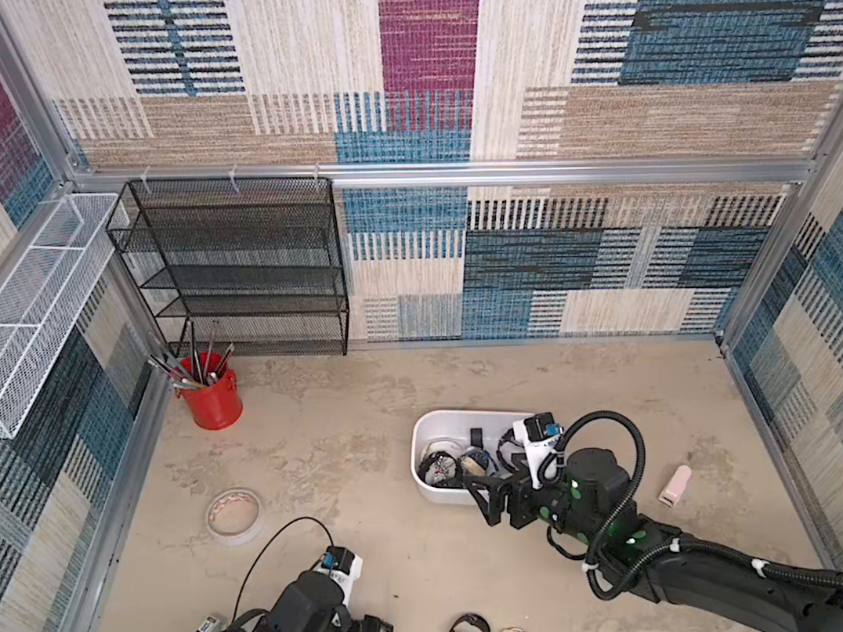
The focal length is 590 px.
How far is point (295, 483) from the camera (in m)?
1.026
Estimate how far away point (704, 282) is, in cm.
117.1
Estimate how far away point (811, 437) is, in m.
1.021
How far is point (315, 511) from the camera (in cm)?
99.9
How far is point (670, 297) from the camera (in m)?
1.198
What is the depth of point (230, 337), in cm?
125.3
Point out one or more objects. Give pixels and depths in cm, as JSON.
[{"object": "translucent blue watch", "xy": [475, 463], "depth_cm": 98.1}, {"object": "large black sport watch", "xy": [438, 467], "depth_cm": 102.3}, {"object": "black wire shelf rack", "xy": [251, 265], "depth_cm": 111.8}, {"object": "red pen cup", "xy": [216, 405], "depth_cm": 110.0}]
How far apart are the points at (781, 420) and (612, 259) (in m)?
0.435
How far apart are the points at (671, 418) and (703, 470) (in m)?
0.121
